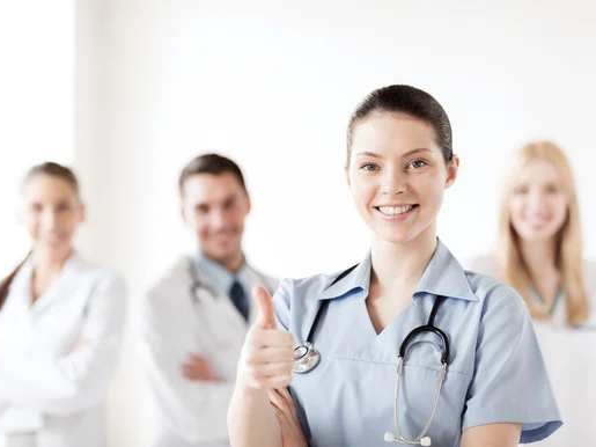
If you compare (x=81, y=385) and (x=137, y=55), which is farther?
(x=137, y=55)

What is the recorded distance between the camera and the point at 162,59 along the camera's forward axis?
175 inches

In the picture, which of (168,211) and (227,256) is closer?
(227,256)

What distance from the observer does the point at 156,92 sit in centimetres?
444

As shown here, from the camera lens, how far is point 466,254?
148 inches

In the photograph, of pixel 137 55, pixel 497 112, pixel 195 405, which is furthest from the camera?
pixel 137 55

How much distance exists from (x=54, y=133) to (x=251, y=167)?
3.45 feet

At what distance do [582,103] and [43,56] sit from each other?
8.85 ft

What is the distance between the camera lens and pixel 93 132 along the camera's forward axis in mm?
4416

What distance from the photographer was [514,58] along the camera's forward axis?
3803 millimetres

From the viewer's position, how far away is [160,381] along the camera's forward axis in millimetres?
2606

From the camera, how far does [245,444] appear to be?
4.20 ft

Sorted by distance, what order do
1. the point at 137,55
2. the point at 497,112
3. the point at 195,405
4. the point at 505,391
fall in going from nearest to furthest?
the point at 505,391
the point at 195,405
the point at 497,112
the point at 137,55

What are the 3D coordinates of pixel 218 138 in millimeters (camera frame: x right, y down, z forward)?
(-426, -454, 4288)

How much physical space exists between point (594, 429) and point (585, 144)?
1.61 metres

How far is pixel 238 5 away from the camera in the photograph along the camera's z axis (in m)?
4.31

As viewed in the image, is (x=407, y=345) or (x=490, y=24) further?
(x=490, y=24)

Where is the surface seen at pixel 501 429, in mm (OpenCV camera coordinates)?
(311, 313, 1226)

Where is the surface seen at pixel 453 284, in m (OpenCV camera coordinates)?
(0.26, 0.10, 1.33)

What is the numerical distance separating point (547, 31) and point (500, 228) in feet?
5.25

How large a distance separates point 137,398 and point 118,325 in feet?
5.60

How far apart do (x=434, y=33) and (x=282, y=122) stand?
34.6 inches

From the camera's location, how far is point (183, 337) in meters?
2.65
